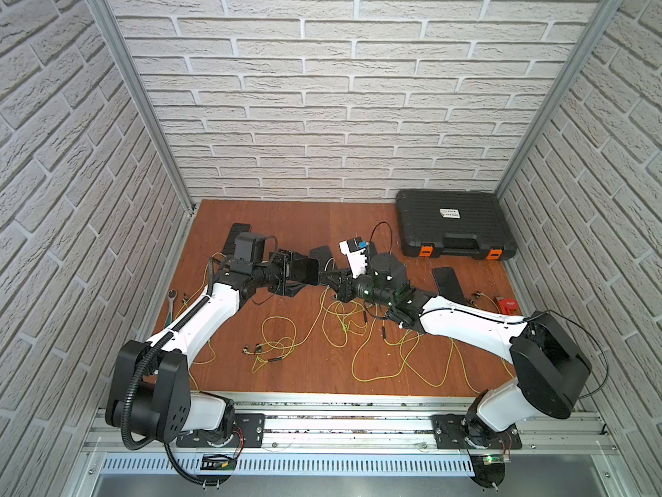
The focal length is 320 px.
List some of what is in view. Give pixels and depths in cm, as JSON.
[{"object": "black plastic tool case", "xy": [433, 223], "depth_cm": 110.1}]
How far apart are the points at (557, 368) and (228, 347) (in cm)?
75.2
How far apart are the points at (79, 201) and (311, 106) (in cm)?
64.8
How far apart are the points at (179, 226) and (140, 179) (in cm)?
29.6
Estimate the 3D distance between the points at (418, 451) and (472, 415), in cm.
17.1
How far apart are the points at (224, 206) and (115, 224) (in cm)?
44.8
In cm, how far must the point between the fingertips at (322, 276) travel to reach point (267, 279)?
15.1
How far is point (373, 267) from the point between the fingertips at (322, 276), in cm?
19.4
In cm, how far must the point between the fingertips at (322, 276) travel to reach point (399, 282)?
22.9
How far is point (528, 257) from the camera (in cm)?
104.7
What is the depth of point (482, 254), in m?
1.053
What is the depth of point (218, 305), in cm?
55.4
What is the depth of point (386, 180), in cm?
118.5
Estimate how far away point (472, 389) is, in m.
0.823
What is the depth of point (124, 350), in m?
0.436
